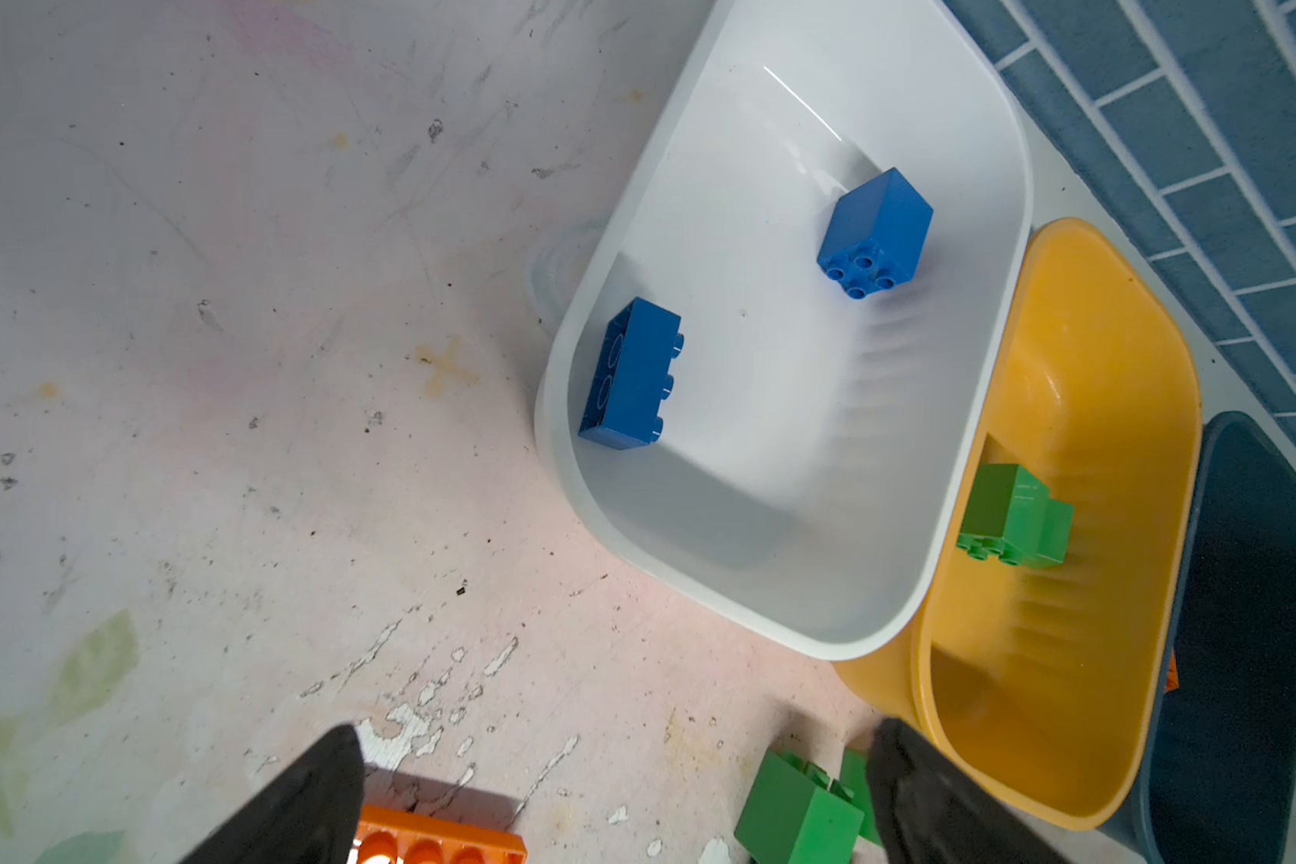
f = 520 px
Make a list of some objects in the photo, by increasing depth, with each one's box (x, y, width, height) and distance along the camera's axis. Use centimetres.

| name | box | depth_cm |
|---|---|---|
| blue toy block | [578, 298, 106, 151] | 18.4 |
| green toy block | [735, 752, 130, 112] | 21.4 |
| blue toy block | [817, 168, 116, 131] | 23.3 |
| green toy block | [958, 464, 116, 105] | 25.8 |
| yellow plastic bin | [835, 220, 367, 610] | 27.8 |

